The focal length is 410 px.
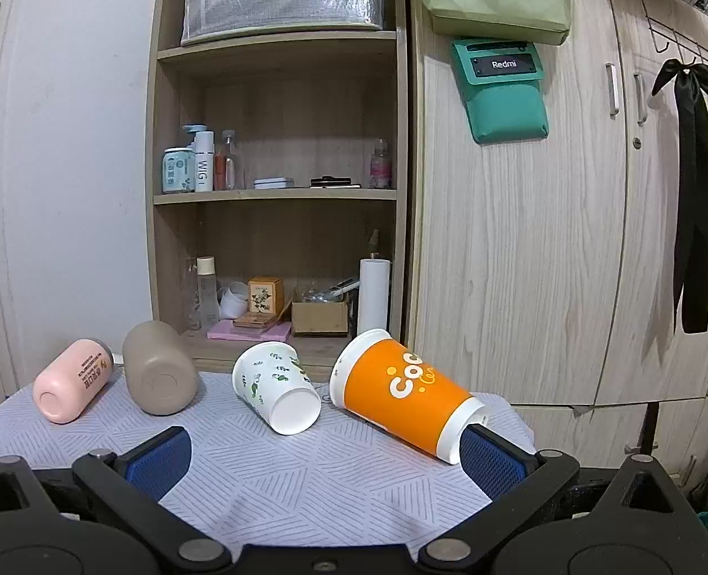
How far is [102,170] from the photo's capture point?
3.492 ft

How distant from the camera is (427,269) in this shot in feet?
2.214

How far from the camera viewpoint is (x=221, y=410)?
0.400 m

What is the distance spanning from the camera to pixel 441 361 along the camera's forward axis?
2.311 ft

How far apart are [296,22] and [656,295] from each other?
833 millimetres

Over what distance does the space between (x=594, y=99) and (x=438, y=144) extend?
0.313 meters

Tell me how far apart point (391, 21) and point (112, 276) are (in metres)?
1.041

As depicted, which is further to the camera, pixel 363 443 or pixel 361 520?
pixel 363 443

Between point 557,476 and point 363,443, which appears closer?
point 557,476

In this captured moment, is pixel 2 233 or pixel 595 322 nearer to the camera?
pixel 595 322

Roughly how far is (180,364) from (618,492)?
0.384 metres

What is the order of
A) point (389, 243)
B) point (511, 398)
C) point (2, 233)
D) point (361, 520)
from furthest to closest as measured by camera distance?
point (2, 233) → point (389, 243) → point (511, 398) → point (361, 520)

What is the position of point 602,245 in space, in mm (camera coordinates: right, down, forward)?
(440, -86, 647)

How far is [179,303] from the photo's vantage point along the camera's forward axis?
0.866m

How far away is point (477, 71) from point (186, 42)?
1.739ft

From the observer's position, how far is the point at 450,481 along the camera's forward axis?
305 mm

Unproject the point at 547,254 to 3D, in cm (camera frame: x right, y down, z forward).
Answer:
(32.9, -6.2, 65.7)

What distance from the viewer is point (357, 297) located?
911 millimetres

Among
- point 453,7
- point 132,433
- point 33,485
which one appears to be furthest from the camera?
point 453,7

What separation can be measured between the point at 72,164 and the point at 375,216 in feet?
3.126

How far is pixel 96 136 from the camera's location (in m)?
1.042

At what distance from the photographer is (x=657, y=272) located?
0.649 meters

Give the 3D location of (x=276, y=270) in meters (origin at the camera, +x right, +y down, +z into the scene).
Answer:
(-0.190, -0.042, 1.025)
